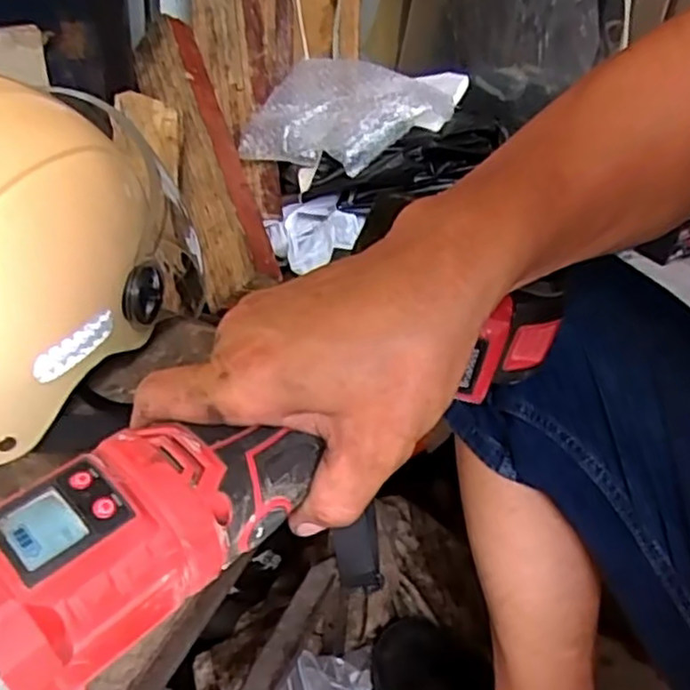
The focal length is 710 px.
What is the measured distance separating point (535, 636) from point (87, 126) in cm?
44.3

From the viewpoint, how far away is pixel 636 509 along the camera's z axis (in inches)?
16.40

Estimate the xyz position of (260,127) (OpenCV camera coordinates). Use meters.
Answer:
(-0.119, -0.309, 1.003)

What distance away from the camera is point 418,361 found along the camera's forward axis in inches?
10.48

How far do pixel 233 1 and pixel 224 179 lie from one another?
11.54 inches

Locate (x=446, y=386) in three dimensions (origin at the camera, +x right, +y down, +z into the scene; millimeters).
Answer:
(40, 16, 274)

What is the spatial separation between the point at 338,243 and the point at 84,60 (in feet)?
1.314

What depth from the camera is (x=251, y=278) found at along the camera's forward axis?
898 millimetres

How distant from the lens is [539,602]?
480mm

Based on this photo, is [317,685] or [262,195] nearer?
[317,685]

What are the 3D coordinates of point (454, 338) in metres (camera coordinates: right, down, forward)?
(0.042, -0.003, 0.271)

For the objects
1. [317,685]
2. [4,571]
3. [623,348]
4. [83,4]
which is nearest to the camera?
[4,571]

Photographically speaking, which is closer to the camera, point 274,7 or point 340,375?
point 340,375

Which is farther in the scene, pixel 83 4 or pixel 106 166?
pixel 83 4

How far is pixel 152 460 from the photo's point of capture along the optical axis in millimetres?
257

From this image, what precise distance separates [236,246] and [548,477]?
1.877 ft

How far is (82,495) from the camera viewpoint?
23.7cm

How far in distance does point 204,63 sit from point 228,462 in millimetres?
943

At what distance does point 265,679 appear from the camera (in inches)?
19.95

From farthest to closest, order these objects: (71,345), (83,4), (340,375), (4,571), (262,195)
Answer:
(262,195) > (83,4) > (71,345) > (340,375) > (4,571)

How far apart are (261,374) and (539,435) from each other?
0.248 metres

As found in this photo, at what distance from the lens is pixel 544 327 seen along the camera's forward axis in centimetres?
36.2

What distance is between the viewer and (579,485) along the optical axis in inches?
17.63
